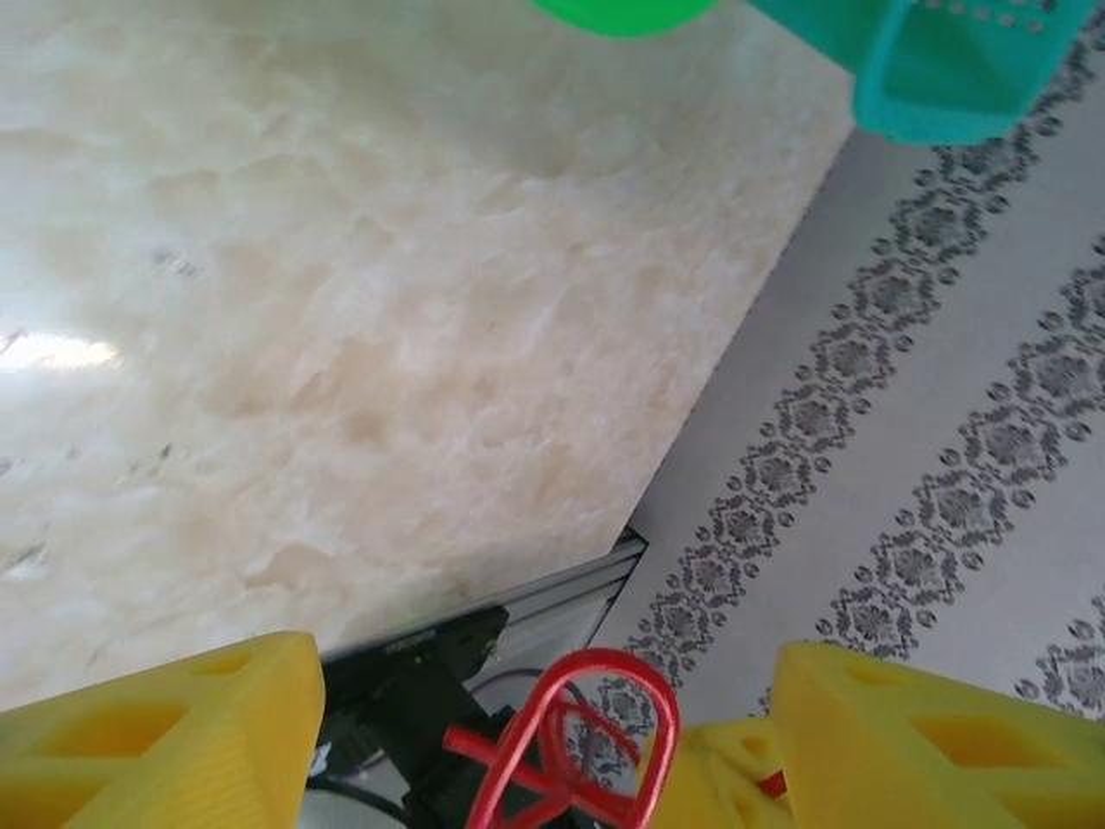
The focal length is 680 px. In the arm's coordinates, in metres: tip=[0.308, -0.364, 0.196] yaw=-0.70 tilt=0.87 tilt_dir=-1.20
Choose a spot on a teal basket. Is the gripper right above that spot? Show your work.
Teal basket: at (950, 69)
Spot straight below the gripper: (65, 201)
Error right in the picture ≈ 0.416 m
Error up in the picture ≈ -0.053 m (measured parallel to the ground, though from here the point appears above the landing spot)
Picture right, in the arm's axes = (cos(yaw), sin(yaw)) = (cos(-0.70), sin(-0.70)) = (0.765, -0.644)
Picture up, in the arm's axes = (-sin(yaw), cos(yaw)) = (0.644, 0.765)
Move = error right × picture right + error up × picture up = 0.416 × (0.765, -0.644) + (-0.053) × (0.644, 0.765) = (0.284, -0.308) m
Target = tip + move = (0.308, -0.364) + (0.284, -0.308) = (0.592, -0.672) m
Length of the move = √(0.284² + (-0.308)²) = 0.419 m
Lined up (within 0.02 m)? 0.419 ≥ 0.02, so no
